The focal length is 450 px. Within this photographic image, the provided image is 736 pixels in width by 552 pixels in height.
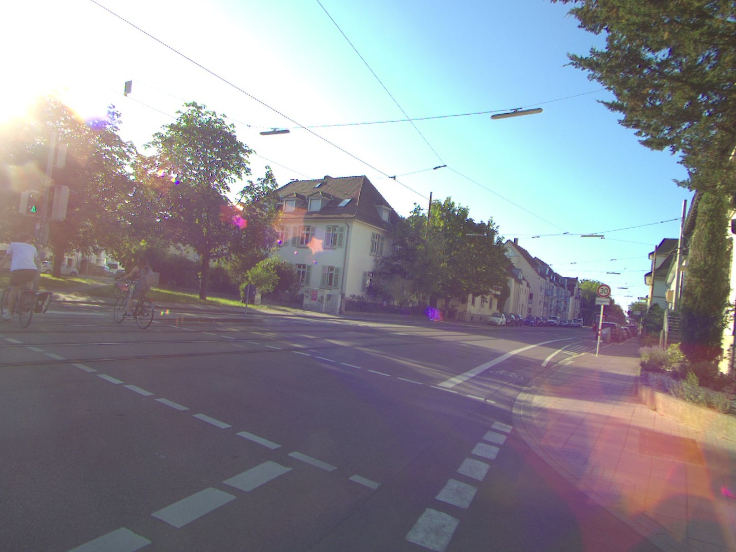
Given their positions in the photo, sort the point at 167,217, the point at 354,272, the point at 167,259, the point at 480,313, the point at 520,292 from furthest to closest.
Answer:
1. the point at 520,292
2. the point at 480,313
3. the point at 167,259
4. the point at 354,272
5. the point at 167,217

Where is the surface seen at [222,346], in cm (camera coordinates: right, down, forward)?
(-317, 147, 977)

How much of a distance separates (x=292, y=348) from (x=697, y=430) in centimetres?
777

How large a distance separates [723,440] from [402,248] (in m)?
38.9

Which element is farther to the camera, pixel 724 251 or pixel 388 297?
pixel 388 297

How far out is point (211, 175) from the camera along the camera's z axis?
86.7 feet

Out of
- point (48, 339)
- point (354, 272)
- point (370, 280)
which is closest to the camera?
point (48, 339)

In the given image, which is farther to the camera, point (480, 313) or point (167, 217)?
point (480, 313)

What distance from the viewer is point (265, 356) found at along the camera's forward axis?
902 cm

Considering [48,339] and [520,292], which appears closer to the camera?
[48,339]

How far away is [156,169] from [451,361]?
2140cm

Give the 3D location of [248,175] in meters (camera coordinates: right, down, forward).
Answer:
(-8.05, -6.50, 30.51)

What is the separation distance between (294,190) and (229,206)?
66.9 ft

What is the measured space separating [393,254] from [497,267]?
11206mm

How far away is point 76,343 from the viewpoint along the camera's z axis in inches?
310

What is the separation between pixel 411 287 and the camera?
39.7 m

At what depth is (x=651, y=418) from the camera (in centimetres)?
736

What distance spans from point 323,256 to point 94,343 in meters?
31.2

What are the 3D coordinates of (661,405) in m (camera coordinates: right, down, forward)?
(4.99, 2.13, 7.85)

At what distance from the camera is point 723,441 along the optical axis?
615cm

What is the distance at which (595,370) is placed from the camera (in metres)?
14.4

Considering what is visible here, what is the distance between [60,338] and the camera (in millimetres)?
8215

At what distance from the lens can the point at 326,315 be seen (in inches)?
1205
